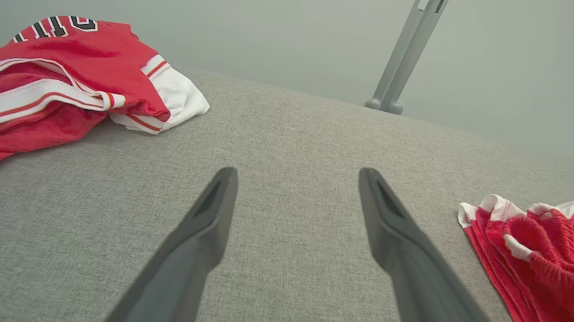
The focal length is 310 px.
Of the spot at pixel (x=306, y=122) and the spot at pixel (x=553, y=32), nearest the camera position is the spot at pixel (x=306, y=122).
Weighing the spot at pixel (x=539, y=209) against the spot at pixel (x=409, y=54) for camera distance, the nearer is the spot at pixel (x=539, y=209).
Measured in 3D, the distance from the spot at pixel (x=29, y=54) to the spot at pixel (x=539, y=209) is 0.436 meters.
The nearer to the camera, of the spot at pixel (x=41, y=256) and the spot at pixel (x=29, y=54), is the spot at pixel (x=41, y=256).
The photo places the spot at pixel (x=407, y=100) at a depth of 0.761 meters.
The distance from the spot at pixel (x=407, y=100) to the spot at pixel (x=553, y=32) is 0.334 meters.
